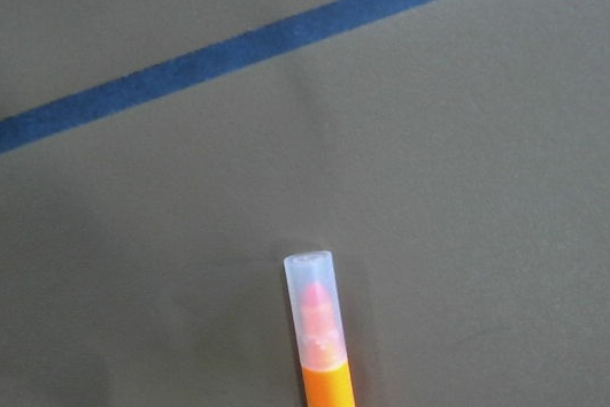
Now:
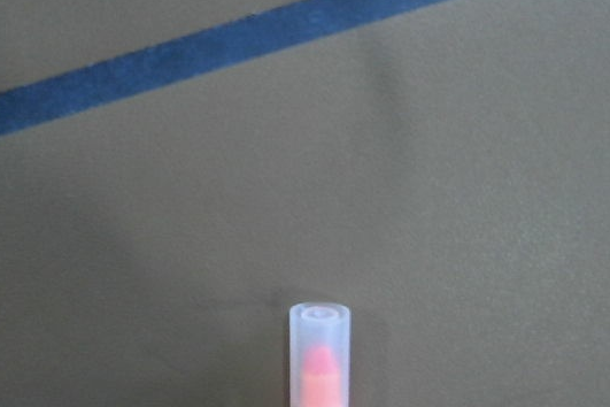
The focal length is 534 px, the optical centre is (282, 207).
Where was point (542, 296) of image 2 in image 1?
[494, 246]
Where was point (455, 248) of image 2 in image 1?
[419, 209]
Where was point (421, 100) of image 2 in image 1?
[384, 91]
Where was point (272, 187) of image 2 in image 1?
[270, 165]
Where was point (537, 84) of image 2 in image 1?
[476, 74]
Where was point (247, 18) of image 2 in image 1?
[245, 34]
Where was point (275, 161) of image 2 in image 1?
[271, 144]
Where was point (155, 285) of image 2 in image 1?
[180, 246]
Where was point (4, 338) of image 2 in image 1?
[64, 291]
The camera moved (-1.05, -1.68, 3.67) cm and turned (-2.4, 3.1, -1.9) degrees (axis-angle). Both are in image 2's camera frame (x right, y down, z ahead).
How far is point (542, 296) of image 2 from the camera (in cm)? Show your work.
Same point in image 1: (494, 246)
Lens distortion: small
Corrected for the turn = (494, 246) rotated by (2.4, -3.1, 1.9) degrees = (460, 229)
Disparity in x = 460 - 542 = -82 px
Pixels from centre = 460 - 282 = 178 px
Depth = (focal length · move right - pixels from centre · move ahead) / disparity = (534 · (-1.05) - 178 · 3.67) / (-82) = (-560.7 - 653.26) / (-82) = -1213.96 / (-82) = 14.8 cm
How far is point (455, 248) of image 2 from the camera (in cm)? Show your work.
Same point in image 1: (419, 209)
Lens distortion: small
Corrected for the turn = (419, 209) rotated by (2.4, -3.1, 1.9) degrees = (389, 191)
Disparity in x = 389 - 455 = -66 px
Pixels from centre = 389 - 282 = 107 px
Depth = (focal length · move right - pixels from centre · move ahead) / disparity = (534 · (-1.05) - 107 · 3.67) / (-66) = (-560.7 - 392.69) / (-66) = -953.39 / (-66) = 14.4 cm
